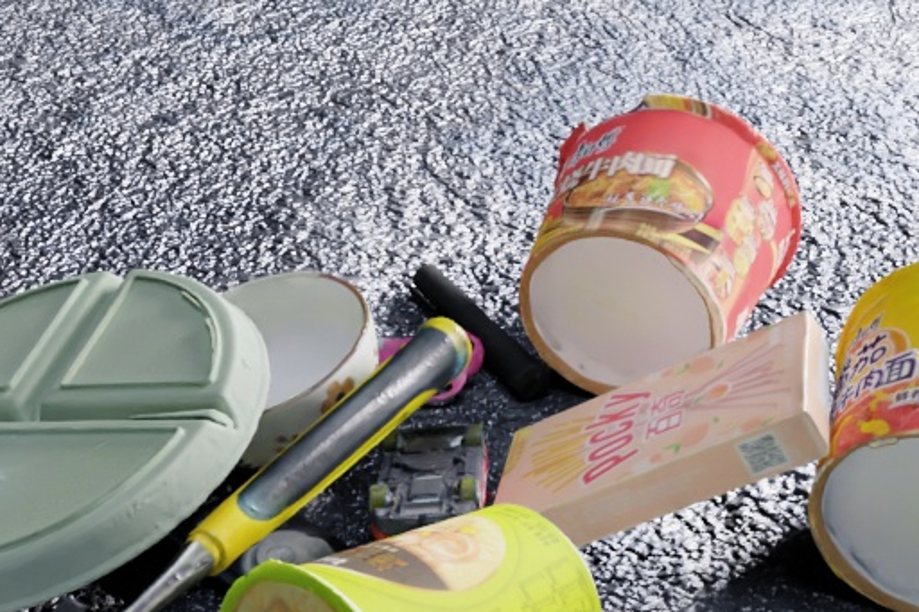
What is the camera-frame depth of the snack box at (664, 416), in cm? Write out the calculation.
Opposite edges: (495, 504), (826, 367)
True span across the line of sight ≈ 16.1 cm
Apparent span = √((826 - 495)² + (504 - 367)²) = 358 px
Focal length ≈ 1650 px
Depth = focal length · true span / apparent span = 1650 · 16.1 / 358 = 74.2 cm
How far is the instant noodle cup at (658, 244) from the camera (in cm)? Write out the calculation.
Opposite edges: (649, 94), (647, 375)
True span across the line of sight ≈ 14.6 cm
Apparent span = √((649 - 647)² + (375 - 94)²) = 281 px
Depth = focal length · true span / apparent span = 1650 · 14.6 / 281 = 85.7 cm
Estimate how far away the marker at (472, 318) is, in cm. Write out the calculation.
Opposite edges: (413, 275), (547, 395)
True span across the line of sight ≈ 9.8 cm
Apparent span = √((547 - 413)² + (395 - 275)²) = 180 px
Depth = focal length · true span / apparent span = 1650 · 9.8 / 180 = 89.8 cm
